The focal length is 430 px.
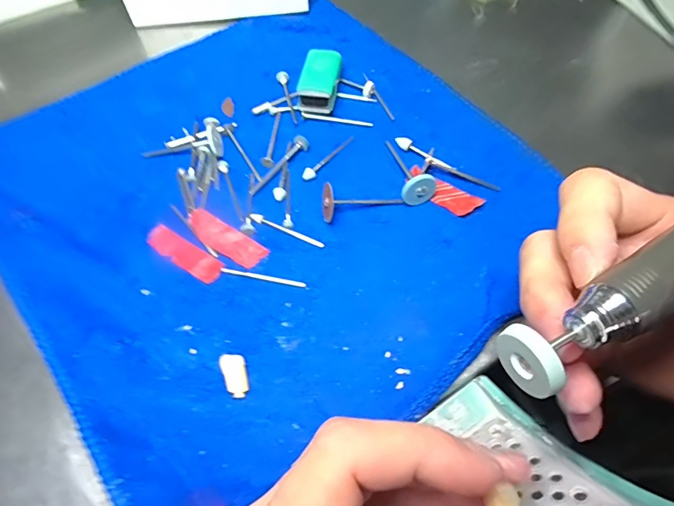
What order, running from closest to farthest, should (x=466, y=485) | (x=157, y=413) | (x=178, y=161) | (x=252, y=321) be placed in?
(x=466, y=485) < (x=157, y=413) < (x=252, y=321) < (x=178, y=161)

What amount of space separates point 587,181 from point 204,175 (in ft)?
0.626

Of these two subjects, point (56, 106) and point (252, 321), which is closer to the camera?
point (252, 321)

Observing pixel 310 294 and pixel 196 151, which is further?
pixel 196 151

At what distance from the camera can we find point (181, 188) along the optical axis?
0.245m

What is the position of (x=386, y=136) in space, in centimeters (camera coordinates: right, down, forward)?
(3.0, -7.1, 26.5)

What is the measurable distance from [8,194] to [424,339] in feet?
0.783

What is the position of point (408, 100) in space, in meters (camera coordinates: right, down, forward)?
(0.046, -0.098, 0.279)

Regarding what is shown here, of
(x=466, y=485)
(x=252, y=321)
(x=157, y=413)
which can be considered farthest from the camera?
(x=252, y=321)

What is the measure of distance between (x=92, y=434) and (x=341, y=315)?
12.2 cm

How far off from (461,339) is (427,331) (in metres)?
0.016

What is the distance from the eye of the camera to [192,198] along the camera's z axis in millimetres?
240

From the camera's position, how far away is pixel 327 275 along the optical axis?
0.733 feet

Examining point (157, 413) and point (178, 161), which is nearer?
point (157, 413)

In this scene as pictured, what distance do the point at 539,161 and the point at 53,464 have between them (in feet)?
0.949

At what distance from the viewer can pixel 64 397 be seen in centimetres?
19.5

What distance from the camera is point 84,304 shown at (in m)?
0.215

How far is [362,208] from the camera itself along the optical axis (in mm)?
242

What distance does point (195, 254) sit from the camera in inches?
8.93

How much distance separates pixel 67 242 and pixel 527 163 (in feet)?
0.857

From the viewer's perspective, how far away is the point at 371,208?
24.2 centimetres

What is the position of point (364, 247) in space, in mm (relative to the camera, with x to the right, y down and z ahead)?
(15, -3, 231)

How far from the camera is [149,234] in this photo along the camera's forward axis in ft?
0.765
